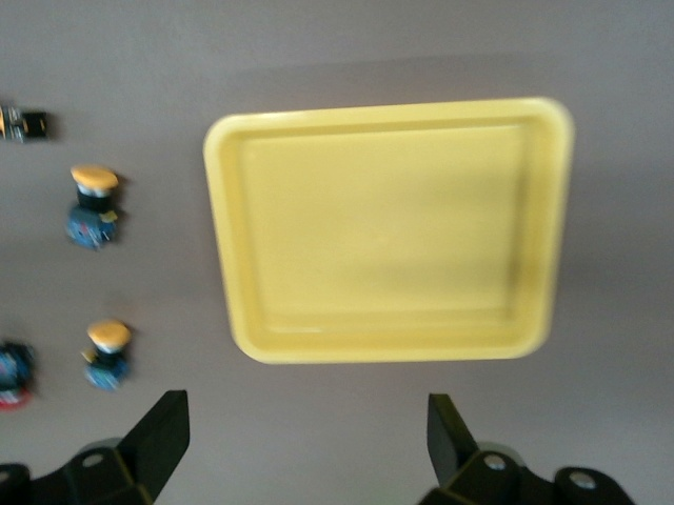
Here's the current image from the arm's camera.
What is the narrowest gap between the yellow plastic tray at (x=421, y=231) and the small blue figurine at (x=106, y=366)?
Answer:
approximately 0.13 meters
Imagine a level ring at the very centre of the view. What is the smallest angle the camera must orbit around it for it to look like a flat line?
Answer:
approximately 70 deg
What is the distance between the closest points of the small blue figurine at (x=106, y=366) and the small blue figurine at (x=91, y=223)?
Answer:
approximately 0.10 meters
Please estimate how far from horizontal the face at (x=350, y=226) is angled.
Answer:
approximately 0 deg
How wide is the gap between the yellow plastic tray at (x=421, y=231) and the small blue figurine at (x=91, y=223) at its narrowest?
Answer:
approximately 0.10 meters
